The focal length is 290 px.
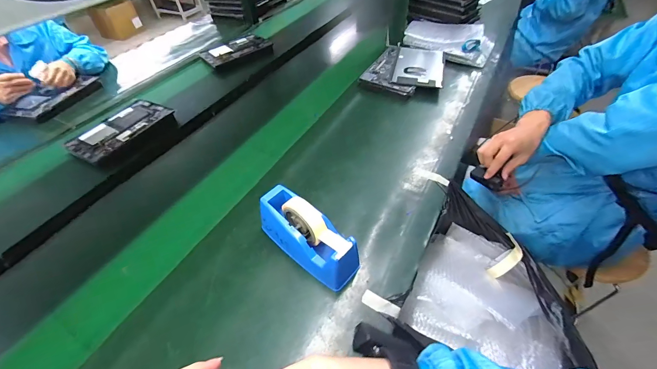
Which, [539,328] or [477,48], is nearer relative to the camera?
[539,328]

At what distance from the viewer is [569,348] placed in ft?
1.728

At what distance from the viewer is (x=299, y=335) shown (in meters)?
0.464

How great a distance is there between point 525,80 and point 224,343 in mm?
1587

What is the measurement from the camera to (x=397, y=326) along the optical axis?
47.0 cm

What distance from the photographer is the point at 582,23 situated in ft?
4.449

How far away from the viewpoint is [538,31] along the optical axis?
1.494m

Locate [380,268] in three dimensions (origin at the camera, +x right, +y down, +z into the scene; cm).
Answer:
(9.5, 15.3, 53.3)

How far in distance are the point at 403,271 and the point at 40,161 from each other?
97.0 centimetres

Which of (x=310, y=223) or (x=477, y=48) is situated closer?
(x=310, y=223)

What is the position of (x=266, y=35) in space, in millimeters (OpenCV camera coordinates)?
(-342, -820, 1605)

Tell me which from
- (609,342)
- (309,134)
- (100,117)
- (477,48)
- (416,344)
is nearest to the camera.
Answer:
(416,344)

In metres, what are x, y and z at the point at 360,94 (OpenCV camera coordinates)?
(0.096, -0.271, 0.880)

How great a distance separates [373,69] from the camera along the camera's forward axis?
951mm

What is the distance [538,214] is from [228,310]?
0.736 metres

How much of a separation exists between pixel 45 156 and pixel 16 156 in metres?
0.070

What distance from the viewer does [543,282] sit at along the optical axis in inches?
23.85

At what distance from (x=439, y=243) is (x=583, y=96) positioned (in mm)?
495

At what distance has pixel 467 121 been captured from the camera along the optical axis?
0.814 metres

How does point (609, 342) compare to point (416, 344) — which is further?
point (609, 342)

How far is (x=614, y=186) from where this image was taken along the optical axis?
63.0 centimetres

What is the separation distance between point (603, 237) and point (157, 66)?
169.7cm

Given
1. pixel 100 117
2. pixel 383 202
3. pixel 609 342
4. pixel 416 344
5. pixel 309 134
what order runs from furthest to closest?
1. pixel 609 342
2. pixel 100 117
3. pixel 309 134
4. pixel 383 202
5. pixel 416 344
